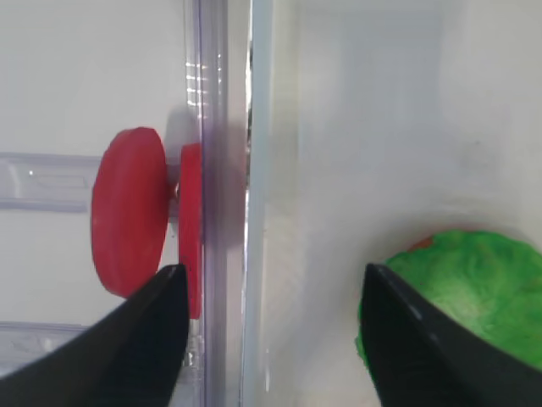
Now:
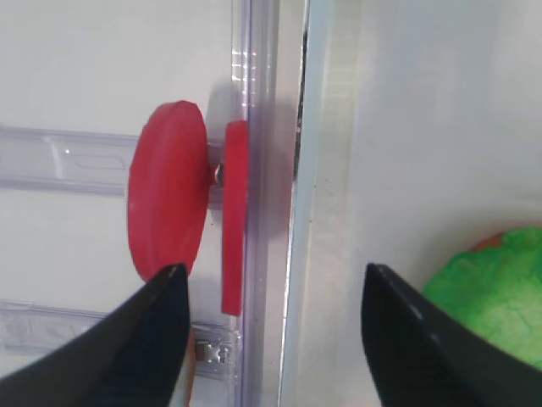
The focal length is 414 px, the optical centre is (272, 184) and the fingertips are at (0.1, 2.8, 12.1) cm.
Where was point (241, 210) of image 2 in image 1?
[196, 223]
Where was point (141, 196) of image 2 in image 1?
[104, 213]
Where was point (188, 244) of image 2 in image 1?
[150, 255]
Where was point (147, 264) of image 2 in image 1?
[111, 276]
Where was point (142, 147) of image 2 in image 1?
[104, 169]
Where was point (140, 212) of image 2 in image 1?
[103, 227]
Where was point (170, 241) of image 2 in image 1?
[132, 253]
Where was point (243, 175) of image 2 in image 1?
[197, 191]
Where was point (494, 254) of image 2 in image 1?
[425, 254]
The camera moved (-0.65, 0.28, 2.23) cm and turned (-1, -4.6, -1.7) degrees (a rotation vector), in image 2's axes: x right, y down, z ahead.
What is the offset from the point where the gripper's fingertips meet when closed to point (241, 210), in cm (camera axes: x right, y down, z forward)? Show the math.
Same point in image 1: (196, 223)
Lens distortion: small
Without the rotation = (196, 223) rotated by (1, 4.6, 1.7) degrees = (229, 214)
Shift in x = 229 - 241 = -12 px
Pixels from centre = 229 - 272 = -43 px
Depth = (focal length * move right - pixels from centre * move ahead) / shift = (414 * (-0.65) - (-43) * 2.23) / (-12) = (-269.1 - (-95.89)) / (-12) = -173.21 / (-12) = 14.4 cm
Right of the camera = (x - centre x) * depth / focal length = (241 - 272) * 14.4 / 414 = -1.1 cm
Down from the camera = (y - centre y) * depth / focal length = (210 - 184) * 14.4 / 414 = 0.9 cm
From the fingertips = (right, down, depth) - fingertips = (-1.1, 0.9, 14.4) - (0.1, 2.8, 12.1) = (-1.2, -1.9, 2.3) cm
Would closing now pinch that exact spot? no
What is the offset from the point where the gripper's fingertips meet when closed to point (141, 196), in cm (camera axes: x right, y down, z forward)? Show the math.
Same point in image 1: (104, 213)
Lens distortion: small
Without the rotation = (104, 213) rotated by (1, 4.6, 1.7) degrees = (141, 201)
Shift in y = 201 - 196 = 5 px, too small to triangulate
Estimated depth: about 13.9 cm
Right of the camera = (x - centre x) * depth / focal length = (141 - 272) * 13.9 / 414 = -4.4 cm
Down from the camera = (y - centre y) * depth / focal length = (196 - 184) * 13.9 / 414 = 0.4 cm
From the fingertips = (right, down, depth) - fingertips = (-4.4, 0.4, 13.9) - (0.1, 2.8, 12.1) = (-4.5, -2.4, 1.8) cm
Would closing now pinch that exact spot? no
